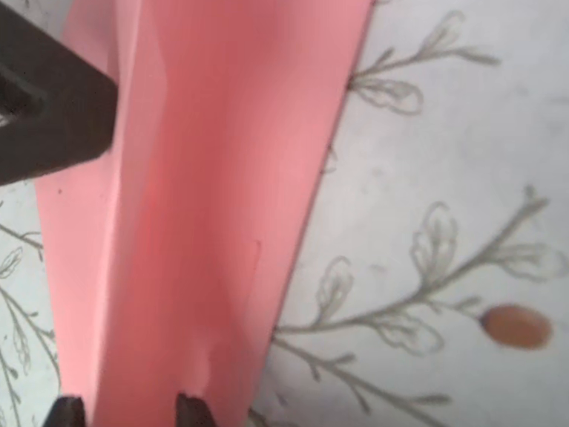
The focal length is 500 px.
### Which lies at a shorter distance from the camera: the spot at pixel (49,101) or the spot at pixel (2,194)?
Between the spot at pixel (2,194) and the spot at pixel (49,101), the nearer to the camera turns out to be the spot at pixel (49,101).

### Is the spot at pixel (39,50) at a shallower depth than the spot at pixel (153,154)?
Yep.

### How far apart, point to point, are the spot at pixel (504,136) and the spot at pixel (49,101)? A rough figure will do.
The spot at pixel (504,136) and the spot at pixel (49,101) sit about 8 centimetres from each other.

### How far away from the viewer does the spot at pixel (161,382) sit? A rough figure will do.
Looking through the camera, the spot at pixel (161,382) is about 10 centimetres away.

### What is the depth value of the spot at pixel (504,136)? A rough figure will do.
The depth at the spot at pixel (504,136) is 9 centimetres.

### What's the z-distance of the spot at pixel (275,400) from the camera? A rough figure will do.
The camera sees the spot at pixel (275,400) at a depth of 10 centimetres.

